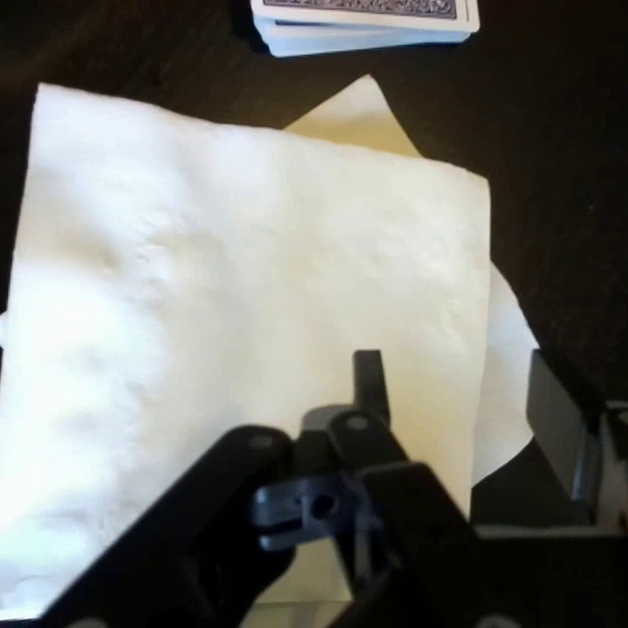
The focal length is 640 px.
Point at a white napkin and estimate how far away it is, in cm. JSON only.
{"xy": [199, 289], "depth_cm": 20.3}
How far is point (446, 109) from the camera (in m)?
0.263
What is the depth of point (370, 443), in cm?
11.8
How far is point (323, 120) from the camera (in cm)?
24.3
